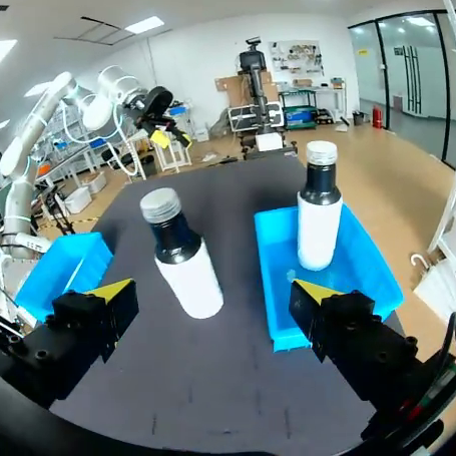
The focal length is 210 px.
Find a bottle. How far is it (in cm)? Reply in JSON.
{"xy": [181, 258], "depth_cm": 22.5}
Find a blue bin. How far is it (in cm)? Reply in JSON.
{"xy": [358, 268], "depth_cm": 28.3}
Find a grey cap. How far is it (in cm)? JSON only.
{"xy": [161, 204], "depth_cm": 19.8}
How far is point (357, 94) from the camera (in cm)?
351.8
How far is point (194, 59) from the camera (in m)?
3.342
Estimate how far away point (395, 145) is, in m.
2.361
